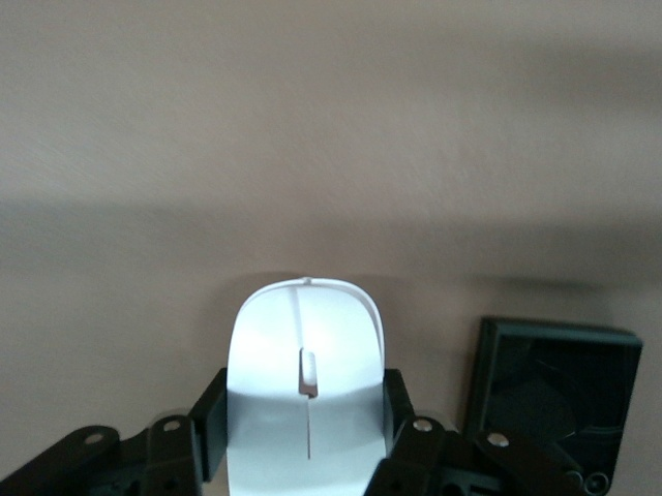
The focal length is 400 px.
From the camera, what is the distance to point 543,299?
192 millimetres

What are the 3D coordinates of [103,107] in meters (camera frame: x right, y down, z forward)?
(-0.096, -0.060, 0.165)

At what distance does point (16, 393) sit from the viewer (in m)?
0.175

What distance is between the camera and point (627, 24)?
0.181m

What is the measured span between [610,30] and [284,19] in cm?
14.7

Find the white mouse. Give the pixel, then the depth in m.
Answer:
(305, 331), 0.145 m

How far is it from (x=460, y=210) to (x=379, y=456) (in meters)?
0.110

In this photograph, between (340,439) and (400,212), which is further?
(400,212)

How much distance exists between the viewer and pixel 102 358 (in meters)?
0.177

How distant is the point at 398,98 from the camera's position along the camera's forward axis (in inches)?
6.91

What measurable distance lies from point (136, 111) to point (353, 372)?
13.8 cm

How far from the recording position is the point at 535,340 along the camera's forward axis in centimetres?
18.2

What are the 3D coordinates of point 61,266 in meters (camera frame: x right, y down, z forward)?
(-0.117, 0.006, 0.171)

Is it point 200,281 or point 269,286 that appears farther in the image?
point 200,281

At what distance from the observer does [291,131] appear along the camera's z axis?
17.3 cm

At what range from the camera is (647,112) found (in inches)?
7.34

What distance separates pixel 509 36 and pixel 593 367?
15.7cm
